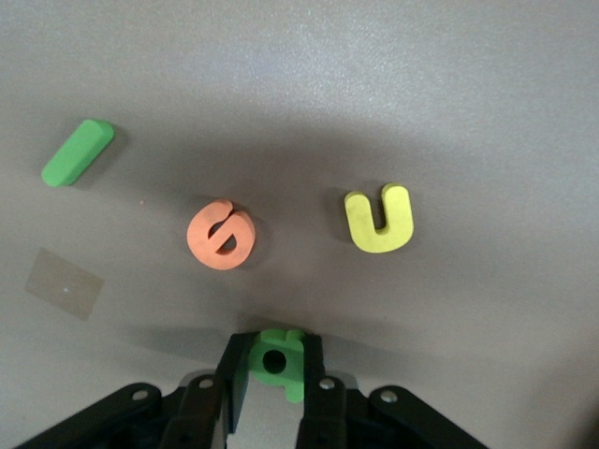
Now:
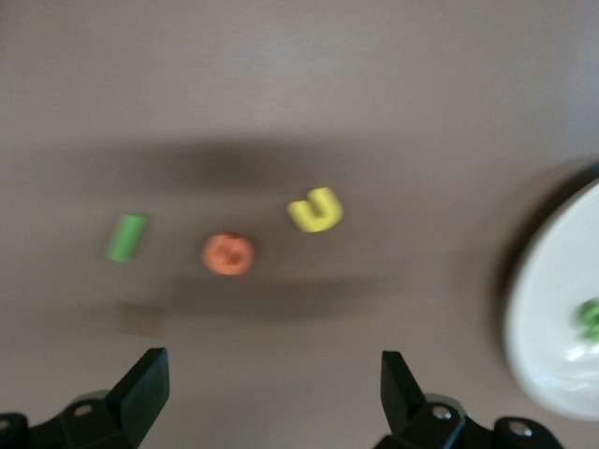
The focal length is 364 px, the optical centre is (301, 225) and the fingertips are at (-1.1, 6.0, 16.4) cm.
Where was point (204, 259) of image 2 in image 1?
[181, 228]
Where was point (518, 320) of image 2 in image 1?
out of view
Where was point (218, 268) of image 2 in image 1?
[195, 250]
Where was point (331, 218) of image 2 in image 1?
[395, 239]
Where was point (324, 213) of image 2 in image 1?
[387, 228]
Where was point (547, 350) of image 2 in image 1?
out of view
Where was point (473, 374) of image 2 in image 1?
out of view
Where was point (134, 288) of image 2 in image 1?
[66, 234]
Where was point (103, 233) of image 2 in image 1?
[50, 138]
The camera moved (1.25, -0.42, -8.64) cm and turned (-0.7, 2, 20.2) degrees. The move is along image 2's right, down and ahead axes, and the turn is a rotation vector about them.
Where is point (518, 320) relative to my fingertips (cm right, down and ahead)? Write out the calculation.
Match in image 1: out of view, so can't triangulate
Depth by eye ≈ 23.8 cm
Right of the camera ≈ 14.4 cm
Down from the camera ≈ 6.3 cm
From the fingertips = (right, down, depth) − fingertips = (14.4, 6.3, 23.8) − (-1.1, 6.0, 16.4) = (15.5, 0.3, 7.4) cm
Would closing now pinch that exact spot? no
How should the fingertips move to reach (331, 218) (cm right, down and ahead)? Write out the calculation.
Match in image 1: (395, 239)
Lens distortion: small
Without the rotation = (395, 239) rotated by (0.7, -2, -20.2) degrees = (380, 204)
Disparity in x = 380 − 331 = 49 px
Pixels from centre = 380 − 301 = 79 px
Depth = (focal length × move right − pixels from centre × move ahead) ÷ disparity = (364 × 1.25 − 79 × (-8.64)) ÷ 49 = (455 − (-682.56)) ÷ 49 = 1137.56 ÷ 49 = 23.2 cm
Right of the camera = (x − centre x) × depth ÷ focal length = (331 − 301) × 23.2 ÷ 364 = 1.9 cm
Down from the camera = (y − centre y) × depth ÷ focal length = (218 − 225) × 23.2 ÷ 364 = -0.4 cm
From the fingertips = (right, down, depth) − fingertips = (1.9, -0.4, 23.2) − (-1.1, 6.0, 16.4) = (3.0, -6.4, 6.8) cm
Would closing now pinch that exact spot? no
